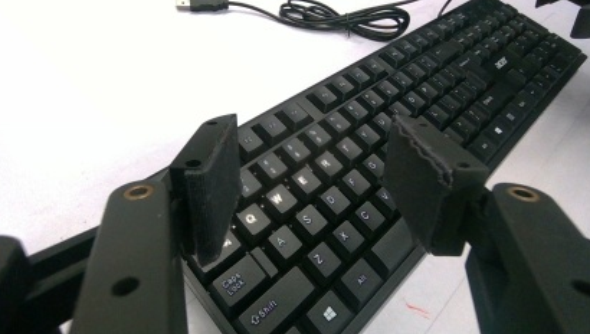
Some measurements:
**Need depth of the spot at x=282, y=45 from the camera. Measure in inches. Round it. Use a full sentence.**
Seen from the camera, the spot at x=282, y=45 lies at a depth of 11 inches.

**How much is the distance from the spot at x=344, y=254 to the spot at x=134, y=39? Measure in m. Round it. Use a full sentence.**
The vector from the spot at x=344, y=254 to the spot at x=134, y=39 has a length of 0.22 meters.

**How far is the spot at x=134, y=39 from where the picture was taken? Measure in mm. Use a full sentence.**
The camera is separated from the spot at x=134, y=39 by 242 millimeters.

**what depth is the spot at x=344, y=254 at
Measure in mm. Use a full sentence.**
The spot at x=344, y=254 appears at a camera distance of 161 millimeters.

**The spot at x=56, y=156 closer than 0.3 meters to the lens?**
yes

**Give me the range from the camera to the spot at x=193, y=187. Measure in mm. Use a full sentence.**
The spot at x=193, y=187 has a depth from the camera of 78 millimeters.

